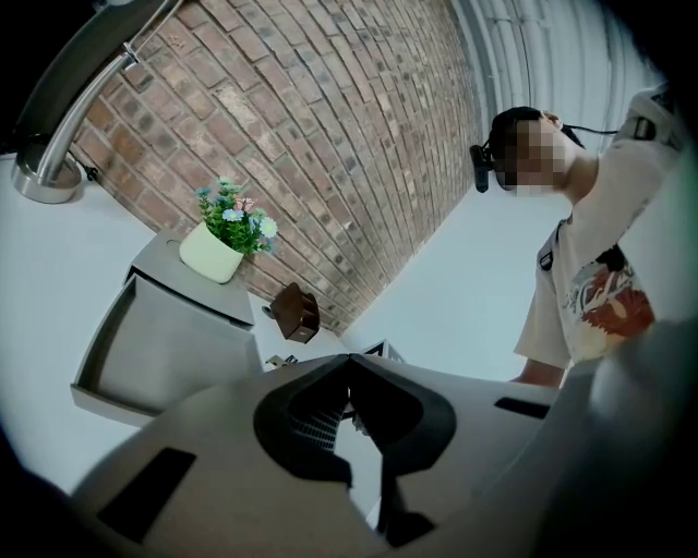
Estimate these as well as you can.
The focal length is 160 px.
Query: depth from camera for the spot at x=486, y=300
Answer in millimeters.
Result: about 725 mm
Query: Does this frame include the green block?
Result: nope
